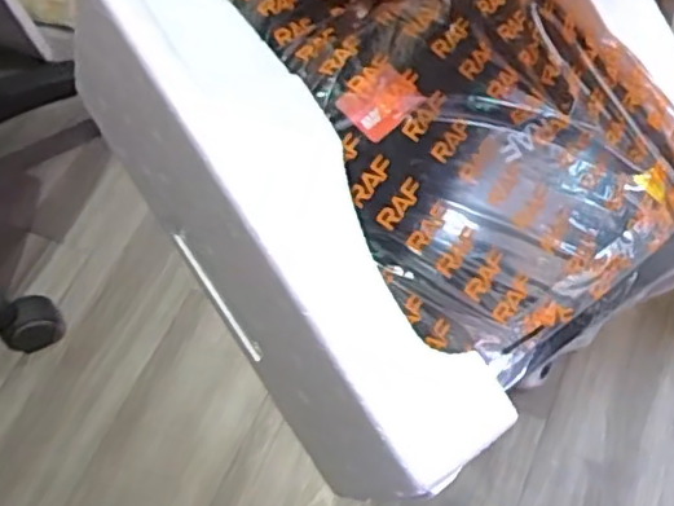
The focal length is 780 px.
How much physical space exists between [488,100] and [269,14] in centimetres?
10.4

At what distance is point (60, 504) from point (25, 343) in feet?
0.630

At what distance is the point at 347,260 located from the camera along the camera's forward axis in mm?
299

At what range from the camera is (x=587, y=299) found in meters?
0.339

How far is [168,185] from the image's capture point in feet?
1.159

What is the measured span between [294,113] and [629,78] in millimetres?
178

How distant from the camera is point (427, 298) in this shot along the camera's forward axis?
0.317 metres

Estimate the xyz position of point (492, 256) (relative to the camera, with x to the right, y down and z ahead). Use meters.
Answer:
(0.067, 0.002, 0.327)

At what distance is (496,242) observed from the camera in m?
0.331

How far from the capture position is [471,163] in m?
0.341

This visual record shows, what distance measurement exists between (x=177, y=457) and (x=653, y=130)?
2.087 feet

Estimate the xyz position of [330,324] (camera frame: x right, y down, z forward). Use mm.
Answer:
(-1, 27, 292)

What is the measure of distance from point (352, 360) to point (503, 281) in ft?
0.261

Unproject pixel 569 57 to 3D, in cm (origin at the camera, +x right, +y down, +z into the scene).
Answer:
(11.8, -9.8, 38.5)

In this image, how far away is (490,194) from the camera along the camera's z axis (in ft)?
1.111

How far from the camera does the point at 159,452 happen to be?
2.792 feet

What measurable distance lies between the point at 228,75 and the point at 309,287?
9.1 centimetres

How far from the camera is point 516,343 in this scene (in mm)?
324
